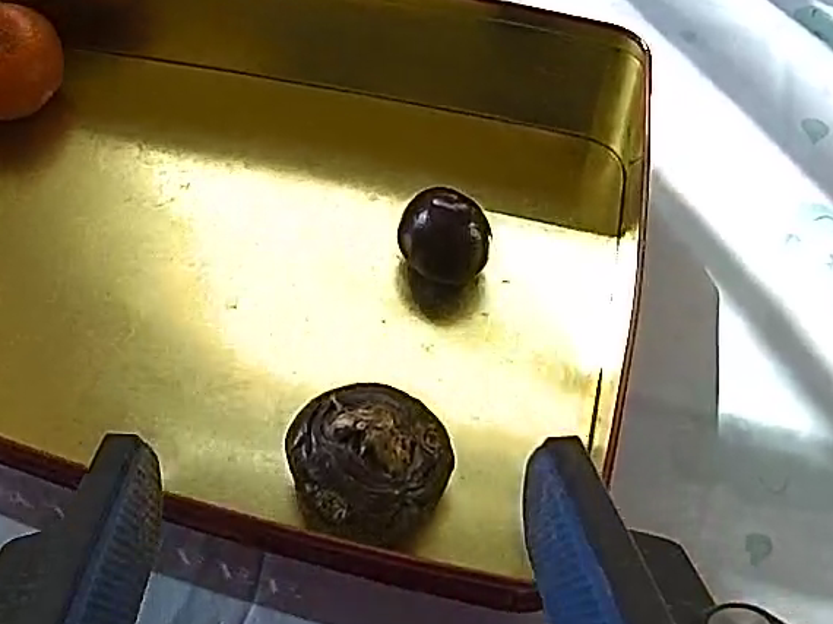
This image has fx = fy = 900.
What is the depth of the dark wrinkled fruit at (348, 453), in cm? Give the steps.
Real span ≈ 3.8 cm
Endpoints: (290, 424), (438, 498)
Span in the image = √((438 - 290)² + (498 - 424)²) = 165 px
Depth = focal length × real span / span in the image = 900 × 3.8 / 165 = 20.7 cm
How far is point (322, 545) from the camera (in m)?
0.16
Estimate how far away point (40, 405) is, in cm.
23.4
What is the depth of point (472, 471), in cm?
21.9
